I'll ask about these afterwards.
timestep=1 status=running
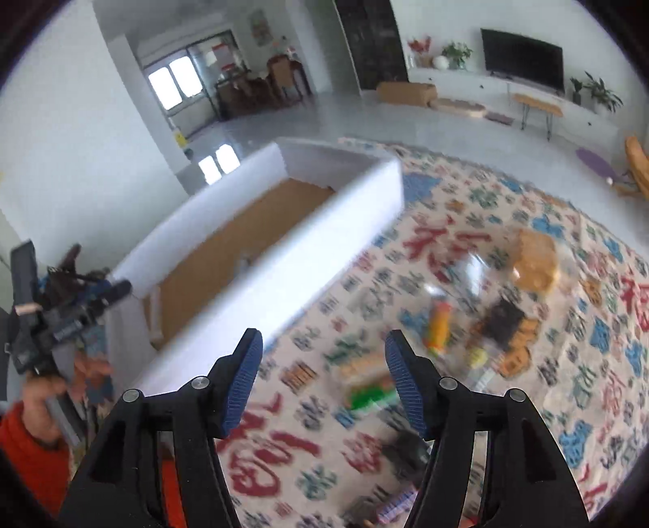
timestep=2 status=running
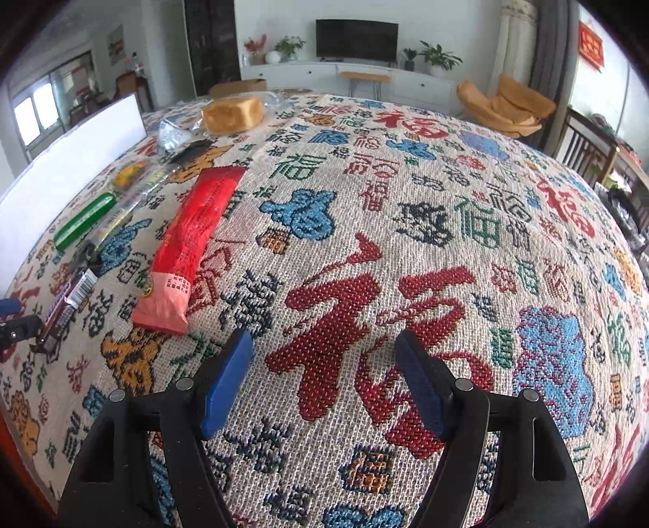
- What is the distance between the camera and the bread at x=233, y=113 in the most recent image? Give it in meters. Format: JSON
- {"estimate_m": 0.270}
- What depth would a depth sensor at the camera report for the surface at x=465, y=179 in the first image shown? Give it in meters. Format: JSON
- {"estimate_m": 0.407}
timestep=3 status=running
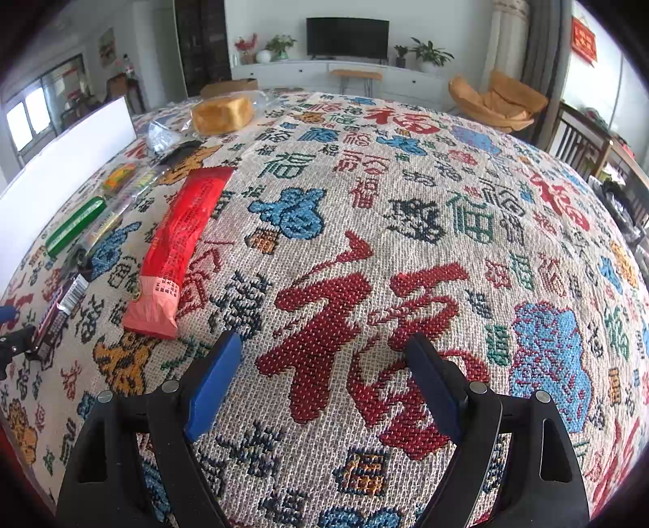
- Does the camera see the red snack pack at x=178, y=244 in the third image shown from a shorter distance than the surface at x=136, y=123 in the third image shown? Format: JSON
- {"estimate": true}
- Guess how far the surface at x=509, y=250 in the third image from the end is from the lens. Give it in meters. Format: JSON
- {"estimate_m": 0.288}
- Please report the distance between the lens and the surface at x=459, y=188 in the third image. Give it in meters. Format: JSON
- {"estimate_m": 0.205}
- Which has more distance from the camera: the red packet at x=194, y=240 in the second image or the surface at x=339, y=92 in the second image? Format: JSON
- {"estimate": "surface at x=339, y=92 in the second image"}
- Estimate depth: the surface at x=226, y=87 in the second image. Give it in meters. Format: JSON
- {"estimate_m": 2.078}
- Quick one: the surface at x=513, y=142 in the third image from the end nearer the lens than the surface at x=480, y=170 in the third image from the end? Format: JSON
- {"estimate": false}
